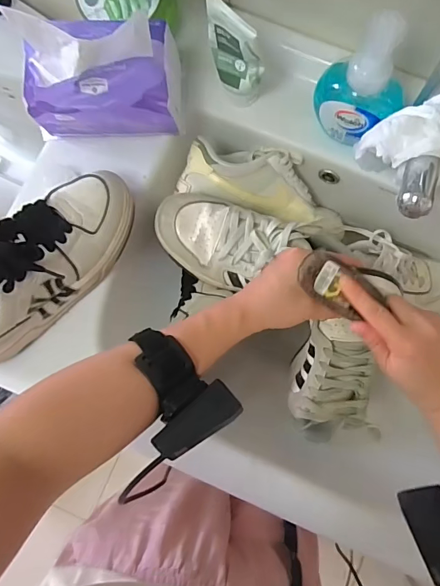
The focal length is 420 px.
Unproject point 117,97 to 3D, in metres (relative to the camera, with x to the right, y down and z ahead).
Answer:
(-0.104, -0.204, 0.451)

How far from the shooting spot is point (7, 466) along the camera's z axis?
27.6cm

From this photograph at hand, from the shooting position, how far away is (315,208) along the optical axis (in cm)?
56.0

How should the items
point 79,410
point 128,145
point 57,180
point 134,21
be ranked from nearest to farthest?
point 79,410 → point 134,21 → point 57,180 → point 128,145

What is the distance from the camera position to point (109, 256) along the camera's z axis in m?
0.476

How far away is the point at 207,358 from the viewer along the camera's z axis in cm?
34.9

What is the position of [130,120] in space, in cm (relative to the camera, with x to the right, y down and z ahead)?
(-9.3, -18.7, 46.7)

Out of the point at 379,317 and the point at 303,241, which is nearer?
the point at 379,317

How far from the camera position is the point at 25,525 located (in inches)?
11.34

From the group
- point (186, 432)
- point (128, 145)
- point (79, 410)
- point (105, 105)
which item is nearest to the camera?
point (79, 410)

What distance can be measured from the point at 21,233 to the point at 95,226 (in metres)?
0.067

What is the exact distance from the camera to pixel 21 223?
1.413 feet

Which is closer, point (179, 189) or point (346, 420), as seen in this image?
point (346, 420)

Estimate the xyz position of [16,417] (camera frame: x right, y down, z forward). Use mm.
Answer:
(-125, 78, 280)

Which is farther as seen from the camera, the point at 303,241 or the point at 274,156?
the point at 274,156

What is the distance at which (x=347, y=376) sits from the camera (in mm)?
433

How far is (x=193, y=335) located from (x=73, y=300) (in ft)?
0.660

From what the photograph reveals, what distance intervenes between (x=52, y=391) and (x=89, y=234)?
200 millimetres

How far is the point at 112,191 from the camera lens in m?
0.456

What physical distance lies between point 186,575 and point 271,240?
33.3 centimetres

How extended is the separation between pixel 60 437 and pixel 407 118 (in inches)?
14.36

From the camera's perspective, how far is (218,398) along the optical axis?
0.342 meters

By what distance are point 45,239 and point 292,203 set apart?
0.949ft
